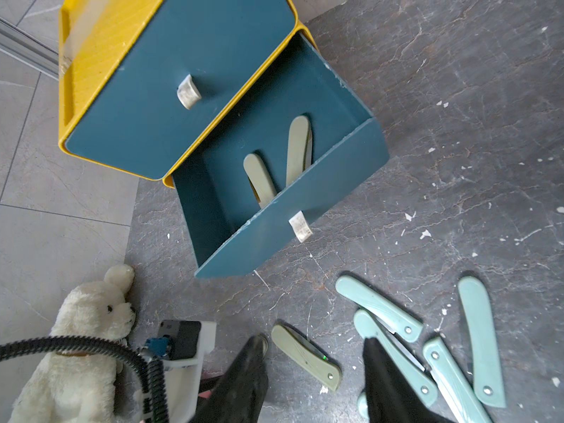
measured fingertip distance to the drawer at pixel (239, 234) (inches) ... 4.2
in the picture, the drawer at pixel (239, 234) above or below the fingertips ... above
